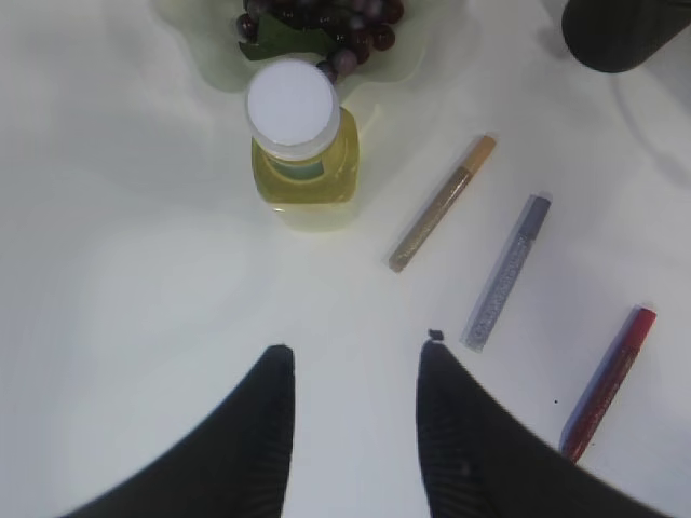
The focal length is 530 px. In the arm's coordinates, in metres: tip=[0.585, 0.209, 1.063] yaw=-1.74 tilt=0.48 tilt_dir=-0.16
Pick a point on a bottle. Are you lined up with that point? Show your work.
Bottle: pixel (306, 148)
Spot straight below the gripper: (351, 323)
Offset right in the picture ≈ -0.021 m
Offset up in the picture ≈ 0.084 m
Picture right, in the arm's axes = (cos(yaw), sin(yaw)) = (cos(-1.74), sin(-1.74)) = (-0.168, -0.986)
Picture up, in the arm's axes = (-sin(yaw), cos(yaw)) = (0.986, -0.168)
Move = offset right × picture right + offset up × picture up = -0.021 × (-0.168, -0.986) + 0.084 × (0.986, -0.168) = (0.086, 0.007) m
Goal = tip + move = (0.585, 0.209) + (0.086, 0.007) = (0.671, 0.216) m
Distance to move = √(0.086² + 0.007²) = 0.086 m
Lined up (within 0.02 m)? 0.086 ≥ 0.02, so no
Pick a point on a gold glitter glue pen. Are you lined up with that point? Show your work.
Gold glitter glue pen: pixel (461, 177)
Spot straight below the gripper: (351, 323)
Offset right in the picture ≈ 0.085 m
Offset up in the picture ≈ 0.115 m
Picture right, in the arm's axes = (cos(yaw), sin(yaw)) = (cos(-1.74), sin(-1.74)) = (-0.168, -0.986)
Picture up, in the arm's axes = (-sin(yaw), cos(yaw)) = (0.986, -0.168)
Move = offset right × picture right + offset up × picture up = 0.085 × (-0.168, -0.986) + 0.115 × (0.986, -0.168) = (0.099, -0.103) m
Goal = tip + move = (0.585, 0.209) + (0.099, -0.103) = (0.684, 0.106) m
Distance to move = √(0.099² + (-0.103)²) = 0.143 m
Lined up (within 0.02 m)? 0.143 ≥ 0.02, so no
